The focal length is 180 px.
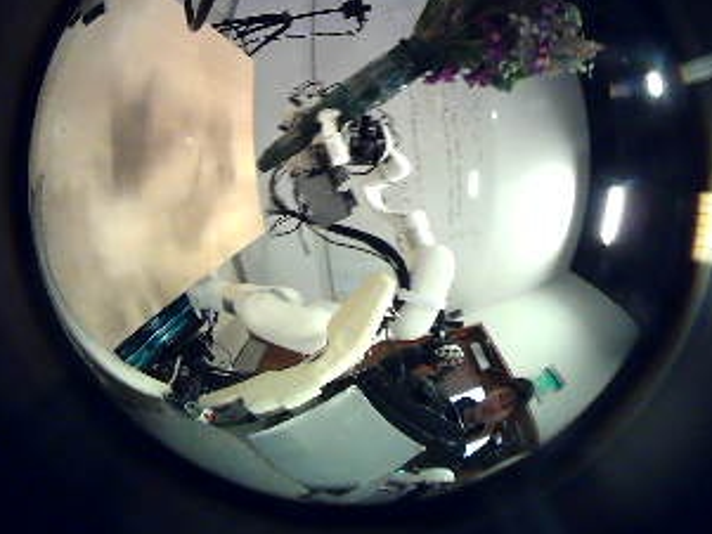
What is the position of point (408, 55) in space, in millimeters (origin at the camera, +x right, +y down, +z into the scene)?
(50, -168, 73)

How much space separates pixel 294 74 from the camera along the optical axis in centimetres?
61.3

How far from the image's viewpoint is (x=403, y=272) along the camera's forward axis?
291mm

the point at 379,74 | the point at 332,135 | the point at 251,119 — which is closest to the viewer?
the point at 379,74

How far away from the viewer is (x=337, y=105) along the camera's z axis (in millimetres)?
129

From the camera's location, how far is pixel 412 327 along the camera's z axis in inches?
12.51

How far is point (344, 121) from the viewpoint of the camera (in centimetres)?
15.0

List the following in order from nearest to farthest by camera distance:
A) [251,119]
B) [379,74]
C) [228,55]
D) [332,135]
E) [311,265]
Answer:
1. [379,74]
2. [332,135]
3. [228,55]
4. [251,119]
5. [311,265]

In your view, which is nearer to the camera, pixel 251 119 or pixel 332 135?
pixel 332 135

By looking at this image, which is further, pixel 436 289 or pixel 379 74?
pixel 436 289

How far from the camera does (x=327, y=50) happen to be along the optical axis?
19.98 inches

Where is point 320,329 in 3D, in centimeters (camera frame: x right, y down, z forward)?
(-6.4, 12.3, 35.9)

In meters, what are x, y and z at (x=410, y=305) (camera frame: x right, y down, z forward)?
(0.087, 0.068, 0.309)

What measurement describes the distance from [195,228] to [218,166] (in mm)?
209

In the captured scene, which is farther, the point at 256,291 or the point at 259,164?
the point at 256,291

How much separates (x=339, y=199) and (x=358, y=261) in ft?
3.680

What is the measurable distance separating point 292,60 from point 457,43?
127.4cm

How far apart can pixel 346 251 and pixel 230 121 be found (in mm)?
1042

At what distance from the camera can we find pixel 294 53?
1.692ft

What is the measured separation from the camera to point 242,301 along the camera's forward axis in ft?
1.235

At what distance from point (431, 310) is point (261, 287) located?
394mm

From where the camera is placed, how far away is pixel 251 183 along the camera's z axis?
60.7 centimetres

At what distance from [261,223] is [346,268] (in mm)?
749
